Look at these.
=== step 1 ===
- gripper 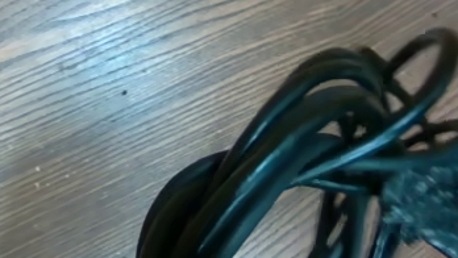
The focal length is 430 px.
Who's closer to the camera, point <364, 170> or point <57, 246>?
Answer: point <364, 170>
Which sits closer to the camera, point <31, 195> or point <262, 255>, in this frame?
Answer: point <31, 195>
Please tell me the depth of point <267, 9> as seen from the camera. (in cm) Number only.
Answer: 32.3
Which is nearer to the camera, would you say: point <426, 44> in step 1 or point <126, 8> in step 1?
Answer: point <126, 8> in step 1
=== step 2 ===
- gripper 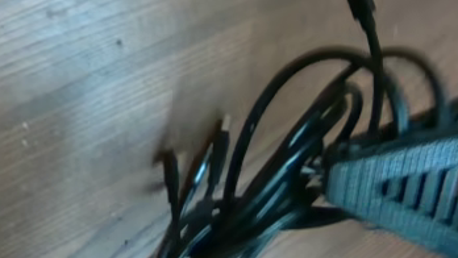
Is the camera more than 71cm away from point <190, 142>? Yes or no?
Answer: No
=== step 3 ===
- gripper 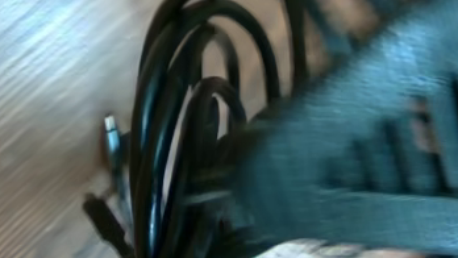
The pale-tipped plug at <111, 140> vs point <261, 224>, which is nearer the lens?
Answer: point <261, 224>
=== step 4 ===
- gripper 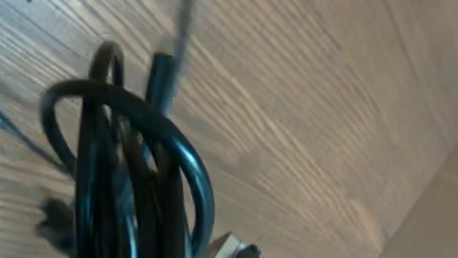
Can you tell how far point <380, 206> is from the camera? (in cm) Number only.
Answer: 79.8
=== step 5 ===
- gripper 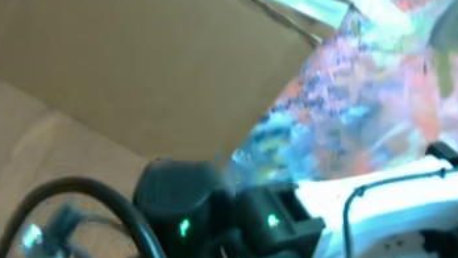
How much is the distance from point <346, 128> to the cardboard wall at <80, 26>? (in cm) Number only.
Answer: 65.7
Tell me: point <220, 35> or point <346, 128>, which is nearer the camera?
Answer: point <220, 35>
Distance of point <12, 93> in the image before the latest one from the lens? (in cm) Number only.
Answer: 29.5
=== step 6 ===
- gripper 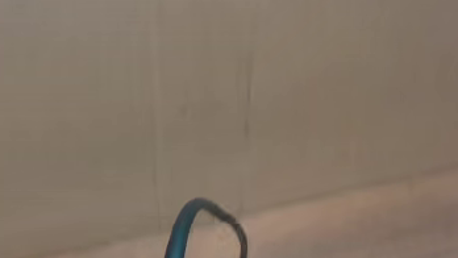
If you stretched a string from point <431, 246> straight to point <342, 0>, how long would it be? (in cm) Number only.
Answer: 41.3
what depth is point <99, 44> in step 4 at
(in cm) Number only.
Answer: 32.7
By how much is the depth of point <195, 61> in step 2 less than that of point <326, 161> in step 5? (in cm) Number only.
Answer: 81.2
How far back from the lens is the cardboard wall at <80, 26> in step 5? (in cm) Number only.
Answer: 88.0
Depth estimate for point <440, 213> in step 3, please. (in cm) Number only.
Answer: 6.9
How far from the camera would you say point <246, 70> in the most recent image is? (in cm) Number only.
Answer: 61.0
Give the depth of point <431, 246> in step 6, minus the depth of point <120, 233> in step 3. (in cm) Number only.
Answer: 48.6
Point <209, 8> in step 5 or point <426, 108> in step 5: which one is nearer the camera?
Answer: point <209, 8> in step 5
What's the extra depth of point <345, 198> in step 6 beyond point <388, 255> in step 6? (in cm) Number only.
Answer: 10.7
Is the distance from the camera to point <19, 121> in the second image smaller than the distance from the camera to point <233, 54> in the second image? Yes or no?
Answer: Yes
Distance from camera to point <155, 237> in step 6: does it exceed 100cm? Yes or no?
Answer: No
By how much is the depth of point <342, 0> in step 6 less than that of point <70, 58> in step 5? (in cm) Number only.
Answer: 29.6
